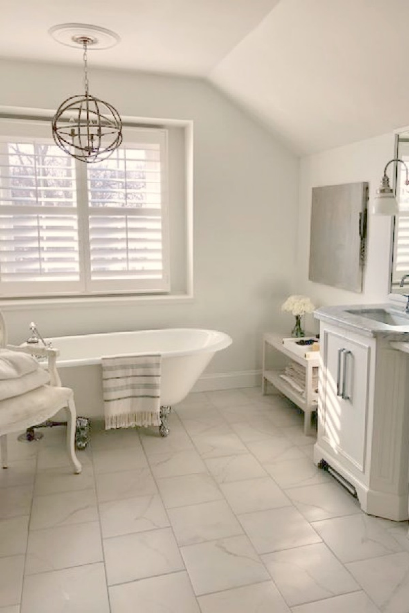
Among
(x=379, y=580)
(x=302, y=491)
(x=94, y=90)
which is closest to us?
(x=379, y=580)

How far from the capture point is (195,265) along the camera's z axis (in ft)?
13.6

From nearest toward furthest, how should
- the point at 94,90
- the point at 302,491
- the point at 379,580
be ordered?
1. the point at 379,580
2. the point at 302,491
3. the point at 94,90

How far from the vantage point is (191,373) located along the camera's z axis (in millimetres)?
3443

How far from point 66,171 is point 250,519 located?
292 centimetres

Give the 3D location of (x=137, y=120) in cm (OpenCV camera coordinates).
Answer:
(-54, -149, 397)

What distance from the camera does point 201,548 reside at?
7.30ft

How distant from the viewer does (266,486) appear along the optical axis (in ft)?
9.07

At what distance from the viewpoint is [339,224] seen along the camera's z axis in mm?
3625

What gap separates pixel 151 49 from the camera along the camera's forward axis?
328cm

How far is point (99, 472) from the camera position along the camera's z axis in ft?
9.64

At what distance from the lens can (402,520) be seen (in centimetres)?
243

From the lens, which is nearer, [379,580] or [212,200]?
[379,580]

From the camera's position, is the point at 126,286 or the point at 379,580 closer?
the point at 379,580

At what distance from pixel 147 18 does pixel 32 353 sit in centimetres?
204

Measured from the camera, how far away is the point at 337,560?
2137 mm

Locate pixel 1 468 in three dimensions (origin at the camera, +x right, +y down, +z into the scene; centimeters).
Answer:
(-122, 98, 298)

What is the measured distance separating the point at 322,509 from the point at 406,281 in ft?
4.71

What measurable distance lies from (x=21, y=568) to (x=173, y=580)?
0.65m

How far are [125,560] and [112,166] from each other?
9.58ft

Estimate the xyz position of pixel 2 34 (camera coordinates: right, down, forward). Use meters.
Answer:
(-1.24, -1.67, 3.04)

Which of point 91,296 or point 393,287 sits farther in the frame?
point 91,296

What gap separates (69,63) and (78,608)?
343 cm
